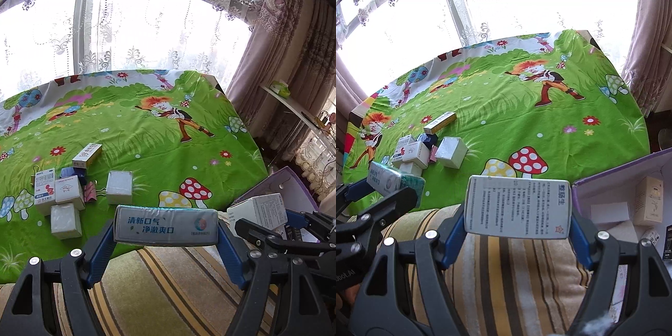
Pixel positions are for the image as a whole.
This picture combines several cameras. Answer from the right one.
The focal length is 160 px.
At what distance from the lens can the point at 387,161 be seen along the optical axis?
0.350 m

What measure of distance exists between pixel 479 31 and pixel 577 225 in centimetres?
75.7

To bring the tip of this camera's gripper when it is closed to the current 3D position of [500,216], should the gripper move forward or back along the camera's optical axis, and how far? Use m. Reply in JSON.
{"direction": "back", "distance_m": 0.033}

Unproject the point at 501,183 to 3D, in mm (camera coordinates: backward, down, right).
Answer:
(-103, 10, -1)

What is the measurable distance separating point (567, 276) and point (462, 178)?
21.9 centimetres

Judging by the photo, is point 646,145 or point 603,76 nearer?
point 646,145

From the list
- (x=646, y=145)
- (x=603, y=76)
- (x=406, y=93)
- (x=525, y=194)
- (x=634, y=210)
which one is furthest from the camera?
(x=406, y=93)

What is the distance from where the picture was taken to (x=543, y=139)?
0.269 m

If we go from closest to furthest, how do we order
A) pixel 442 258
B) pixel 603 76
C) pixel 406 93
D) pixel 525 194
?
pixel 442 258, pixel 525 194, pixel 603 76, pixel 406 93

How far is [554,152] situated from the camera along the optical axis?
0.251m

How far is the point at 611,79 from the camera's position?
261 mm

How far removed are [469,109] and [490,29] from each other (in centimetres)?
48.2

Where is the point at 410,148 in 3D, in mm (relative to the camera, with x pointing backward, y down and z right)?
(-281, -37, -191)

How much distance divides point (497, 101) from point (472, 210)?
30.9 centimetres

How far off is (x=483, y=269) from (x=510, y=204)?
6.9cm

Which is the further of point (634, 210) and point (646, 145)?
point (634, 210)

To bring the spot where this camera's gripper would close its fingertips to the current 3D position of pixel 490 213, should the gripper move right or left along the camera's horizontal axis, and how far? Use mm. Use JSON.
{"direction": "left", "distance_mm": 22}

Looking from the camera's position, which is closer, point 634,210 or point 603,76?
point 634,210

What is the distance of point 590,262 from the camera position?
0.061 meters

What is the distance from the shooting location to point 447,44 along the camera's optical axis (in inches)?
22.16

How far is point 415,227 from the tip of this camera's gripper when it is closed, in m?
0.139

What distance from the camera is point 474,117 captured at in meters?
0.339

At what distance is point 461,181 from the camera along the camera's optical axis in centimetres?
26.5

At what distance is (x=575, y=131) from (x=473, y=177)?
227 mm

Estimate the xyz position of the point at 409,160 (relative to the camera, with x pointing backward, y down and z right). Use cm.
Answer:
(-26.8, -1.3, -18.3)

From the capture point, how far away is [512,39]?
50.3 centimetres

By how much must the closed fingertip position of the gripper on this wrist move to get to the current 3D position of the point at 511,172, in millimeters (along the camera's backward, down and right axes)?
(-121, -23, -2)
